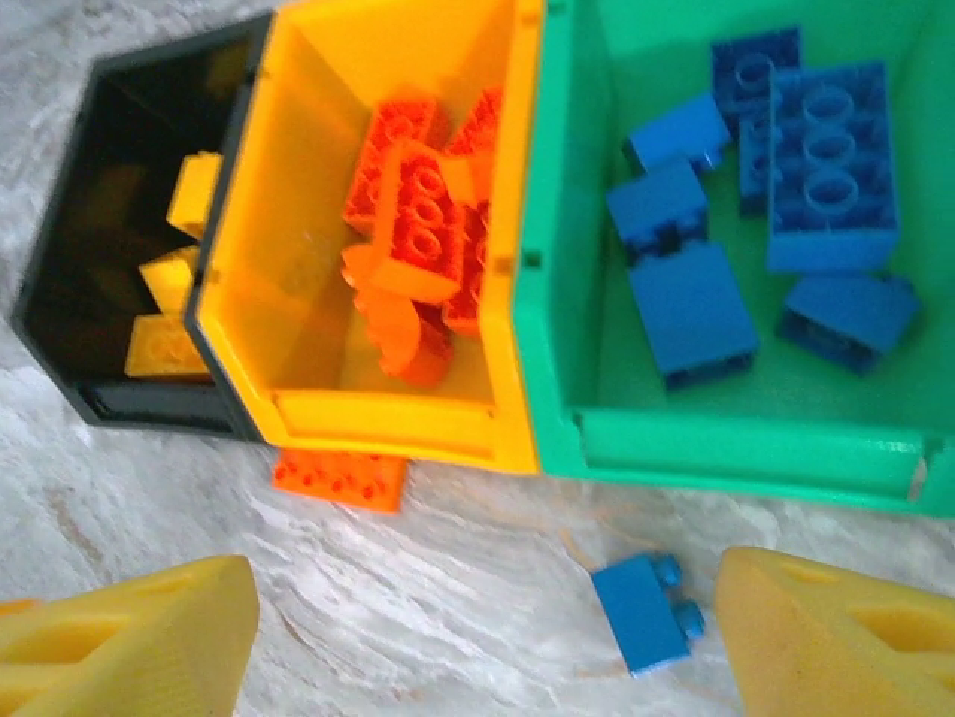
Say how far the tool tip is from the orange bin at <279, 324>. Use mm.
Roughly 172 mm
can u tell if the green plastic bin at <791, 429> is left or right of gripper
Right
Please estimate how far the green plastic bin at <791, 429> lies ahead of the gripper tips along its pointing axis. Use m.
Roughly 0.066 m
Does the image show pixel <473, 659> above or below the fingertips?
Below
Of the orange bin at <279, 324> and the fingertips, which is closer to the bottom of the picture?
The fingertips
